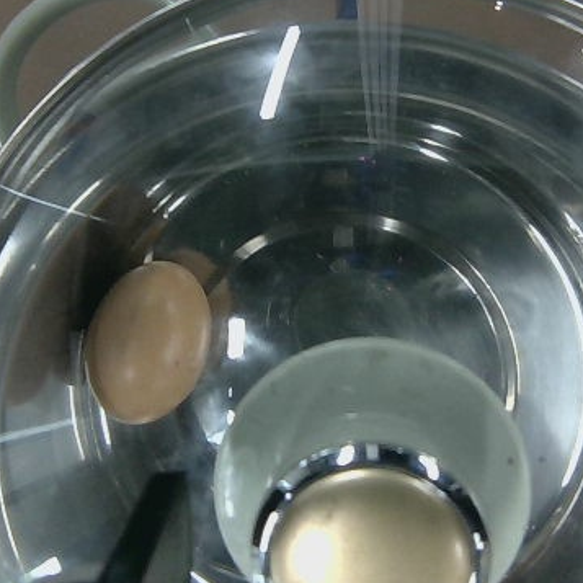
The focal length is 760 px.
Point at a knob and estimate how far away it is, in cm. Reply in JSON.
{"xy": [366, 547], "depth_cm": 15.1}
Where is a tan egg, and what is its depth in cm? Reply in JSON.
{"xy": [149, 343], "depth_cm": 25.7}
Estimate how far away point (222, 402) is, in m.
0.289
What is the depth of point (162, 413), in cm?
26.9
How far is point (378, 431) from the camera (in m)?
0.163
